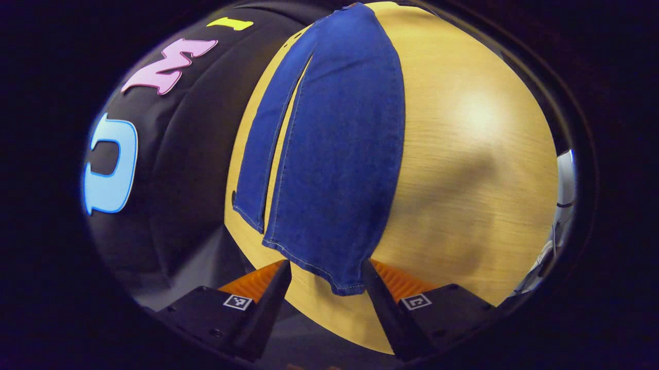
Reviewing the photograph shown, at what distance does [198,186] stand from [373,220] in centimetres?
55.5

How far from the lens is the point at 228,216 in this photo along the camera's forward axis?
51.2cm

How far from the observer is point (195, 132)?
36.5 cm

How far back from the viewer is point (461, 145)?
0.348ft

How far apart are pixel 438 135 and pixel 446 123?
0.054 ft

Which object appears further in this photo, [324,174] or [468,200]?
[324,174]

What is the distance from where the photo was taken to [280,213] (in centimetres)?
26.6

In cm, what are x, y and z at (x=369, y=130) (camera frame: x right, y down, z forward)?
(4.3, -7.4, 16.4)

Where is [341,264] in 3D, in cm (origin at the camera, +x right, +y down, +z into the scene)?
(1.3, 10.1, 17.8)

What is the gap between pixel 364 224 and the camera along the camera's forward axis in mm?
166

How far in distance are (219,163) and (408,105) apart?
597 mm

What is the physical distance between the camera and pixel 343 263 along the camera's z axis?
17.7 cm

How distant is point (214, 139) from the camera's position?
442mm

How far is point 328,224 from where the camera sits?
0.20 meters

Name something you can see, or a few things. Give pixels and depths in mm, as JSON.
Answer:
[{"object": "wooden table", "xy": [464, 169], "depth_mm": 106}]

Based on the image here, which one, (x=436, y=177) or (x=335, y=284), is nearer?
(x=436, y=177)

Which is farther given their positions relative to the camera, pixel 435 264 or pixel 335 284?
pixel 335 284

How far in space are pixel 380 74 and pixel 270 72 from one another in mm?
506
